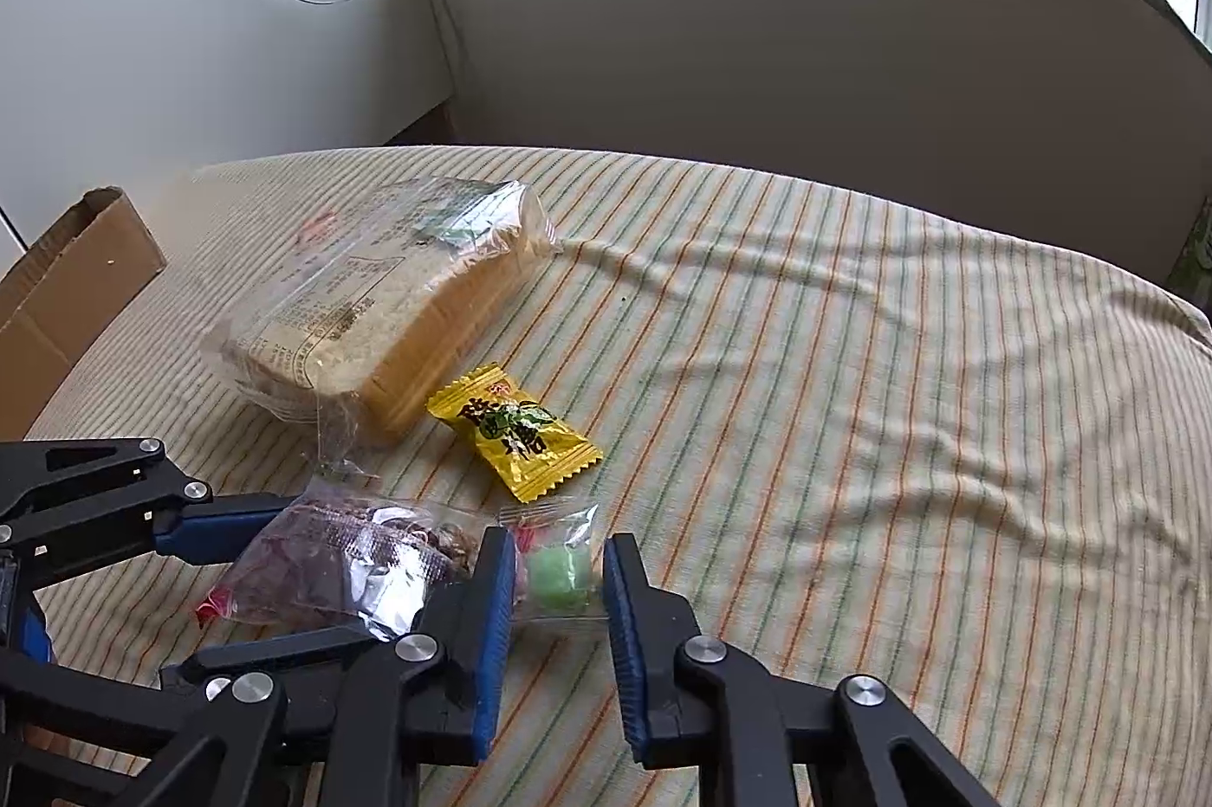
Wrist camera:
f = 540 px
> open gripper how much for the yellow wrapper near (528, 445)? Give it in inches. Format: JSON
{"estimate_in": 0.9}
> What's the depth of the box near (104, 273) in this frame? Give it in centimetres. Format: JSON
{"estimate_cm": 24.4}
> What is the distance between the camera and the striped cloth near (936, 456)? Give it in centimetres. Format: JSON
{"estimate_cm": 12.7}
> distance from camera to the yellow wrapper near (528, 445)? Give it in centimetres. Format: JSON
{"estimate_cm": 14.7}
